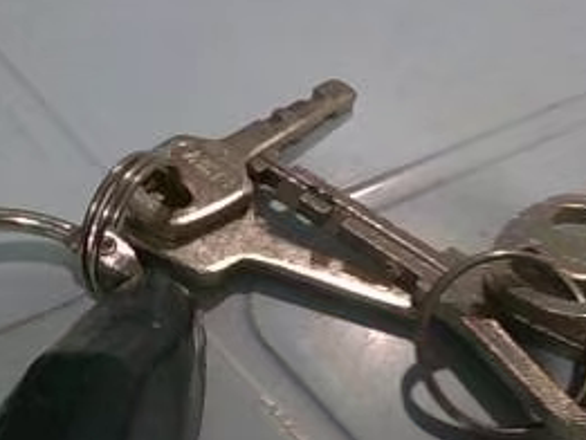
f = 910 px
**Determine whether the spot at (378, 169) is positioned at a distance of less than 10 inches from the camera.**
Yep

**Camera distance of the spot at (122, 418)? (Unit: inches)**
2.8 inches

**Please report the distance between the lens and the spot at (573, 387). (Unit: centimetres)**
10.4 centimetres

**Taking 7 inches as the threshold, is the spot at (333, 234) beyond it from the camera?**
Nope

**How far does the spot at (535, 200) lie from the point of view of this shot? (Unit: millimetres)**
123 millimetres

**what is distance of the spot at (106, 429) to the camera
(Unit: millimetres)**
70 millimetres

